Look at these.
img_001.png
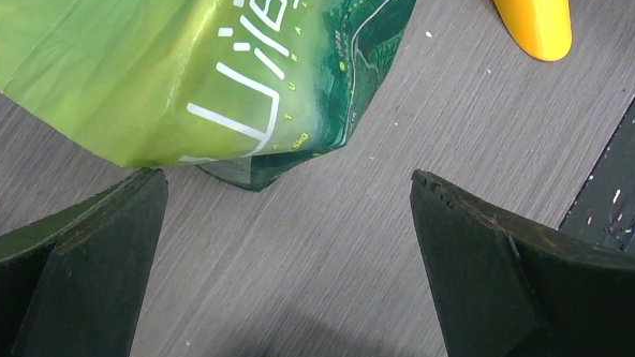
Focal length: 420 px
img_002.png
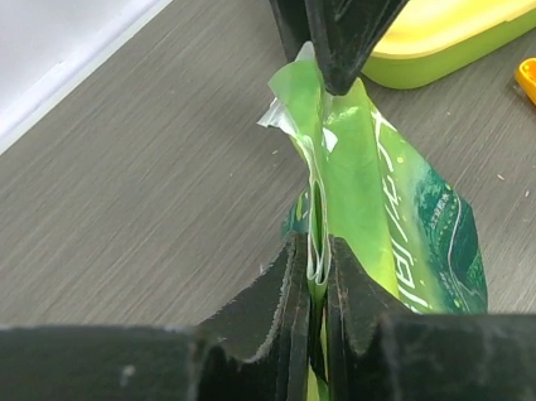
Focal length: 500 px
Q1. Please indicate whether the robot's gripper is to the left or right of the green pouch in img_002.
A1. left

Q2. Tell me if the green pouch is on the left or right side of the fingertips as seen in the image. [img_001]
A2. left

